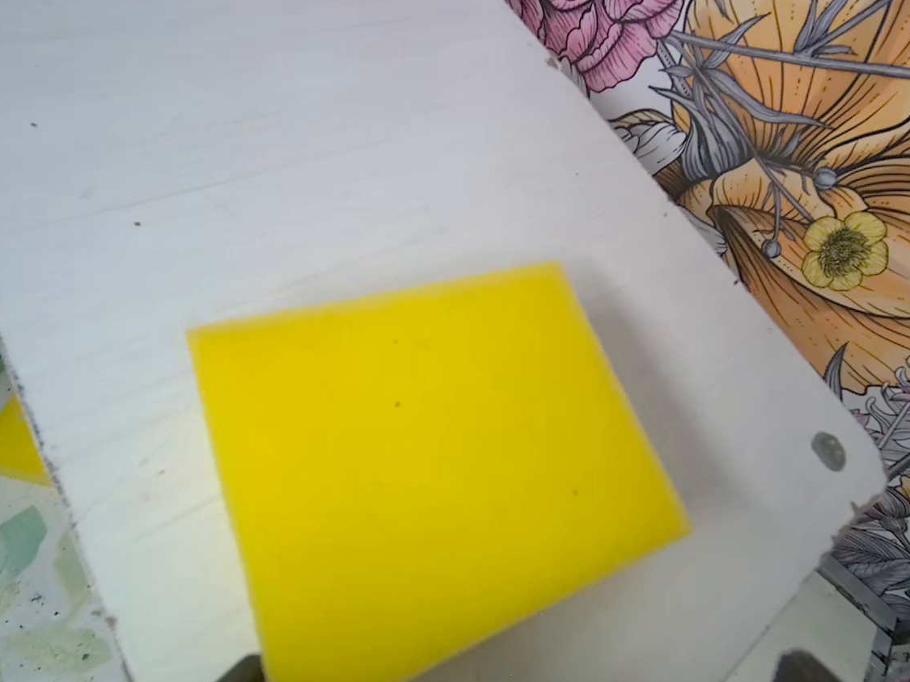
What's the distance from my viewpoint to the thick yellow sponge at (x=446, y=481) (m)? approximately 0.105 metres
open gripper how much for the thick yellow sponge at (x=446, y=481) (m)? approximately 0.083 metres
